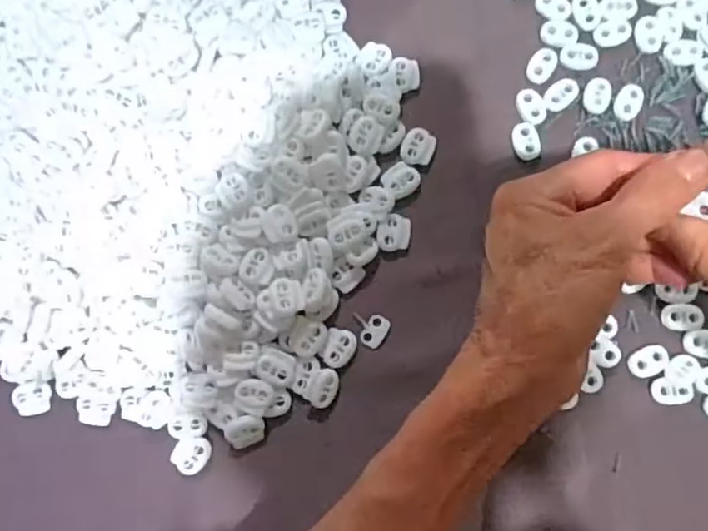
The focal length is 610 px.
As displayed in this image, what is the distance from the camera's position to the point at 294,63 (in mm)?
360

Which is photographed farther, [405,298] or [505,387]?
[405,298]

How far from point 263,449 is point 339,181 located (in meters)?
0.158

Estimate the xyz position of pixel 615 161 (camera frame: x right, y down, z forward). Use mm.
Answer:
(106, -42, 249)

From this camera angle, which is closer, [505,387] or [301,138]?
[505,387]

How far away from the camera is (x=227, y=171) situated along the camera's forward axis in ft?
1.140

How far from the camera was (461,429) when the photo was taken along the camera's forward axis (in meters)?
0.230

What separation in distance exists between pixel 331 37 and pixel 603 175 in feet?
0.645

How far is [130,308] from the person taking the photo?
34.2 centimetres

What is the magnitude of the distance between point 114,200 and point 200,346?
9.6 cm

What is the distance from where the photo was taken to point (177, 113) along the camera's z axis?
0.350 metres

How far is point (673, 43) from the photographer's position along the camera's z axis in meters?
0.364

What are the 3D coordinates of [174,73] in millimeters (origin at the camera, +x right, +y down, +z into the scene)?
(-103, -110, 351)

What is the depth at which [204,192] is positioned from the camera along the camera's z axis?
0.350 metres

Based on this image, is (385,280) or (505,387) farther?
(385,280)

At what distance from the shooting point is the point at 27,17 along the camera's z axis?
354mm

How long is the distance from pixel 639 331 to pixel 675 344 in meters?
0.021

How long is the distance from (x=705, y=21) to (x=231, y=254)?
1.018 ft

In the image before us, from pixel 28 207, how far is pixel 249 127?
0.437ft

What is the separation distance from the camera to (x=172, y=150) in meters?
0.350

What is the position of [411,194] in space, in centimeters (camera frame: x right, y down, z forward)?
(3.4, -4.2, 36.3)
